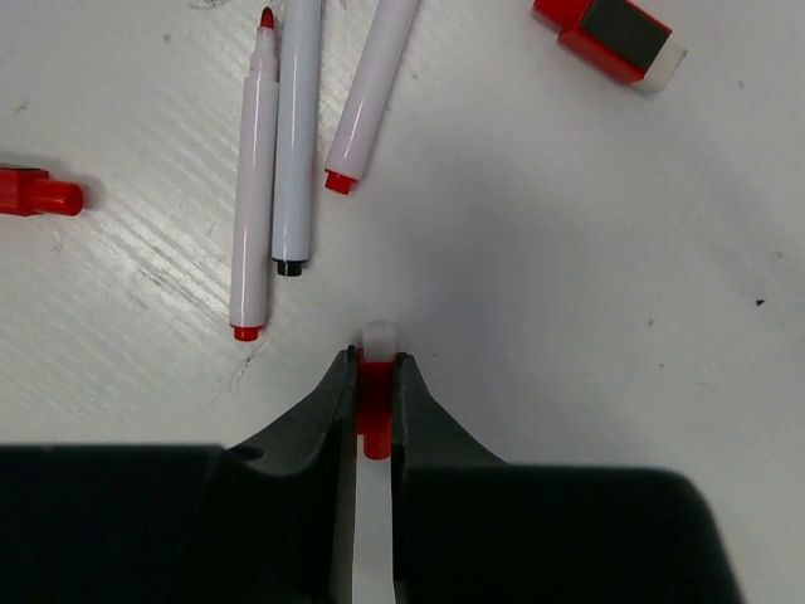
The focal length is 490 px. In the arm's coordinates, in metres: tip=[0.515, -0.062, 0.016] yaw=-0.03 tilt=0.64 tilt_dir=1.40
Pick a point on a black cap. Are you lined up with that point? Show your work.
Black cap: at (286, 269)
Spot straight below the gripper: (380, 356)
Error right in the image ≈ -0.027 m
Error up in the image ≈ 0.029 m
Image right, in the arm's axes = (cos(yaw), sin(yaw)) = (cos(-0.03), sin(-0.03)) = (1.000, -0.030)
Image up, in the arm's axes = (-sin(yaw), cos(yaw)) = (0.030, 1.000)
Move = error right × image right + error up × image up = -0.027 × (1.000, -0.030) + 0.029 × (0.030, 1.000) = (-0.026, 0.030) m
New position = tip + move = (0.515, -0.062) + (-0.026, 0.030) = (0.489, -0.032) m
Distance to move = √((-0.026)² + 0.030²) = 0.040 m
Lined up (within 0.02 m)? 0.040 ≥ 0.02, so no
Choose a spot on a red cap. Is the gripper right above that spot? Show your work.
Red cap: at (340, 183)
Spot straight below the gripper: (380, 356)
Error right in the image ≈ -0.011 m
Error up in the image ≈ 0.053 m
Image right, in the arm's axes = (cos(yaw), sin(yaw)) = (cos(-0.03), sin(-0.03)) = (1.000, -0.030)
Image up, in the arm's axes = (-sin(yaw), cos(yaw)) = (0.030, 1.000)
Move = error right × image right + error up × image up = -0.011 × (1.000, -0.030) + 0.053 × (0.030, 1.000) = (-0.009, 0.053) m
New position = tip + move = (0.515, -0.062) + (-0.009, 0.053) = (0.506, -0.009) m
Distance to move = √((-0.009)² + 0.053²) = 0.054 m
Lined up (within 0.02 m)? 0.054 ≥ 0.02, so no
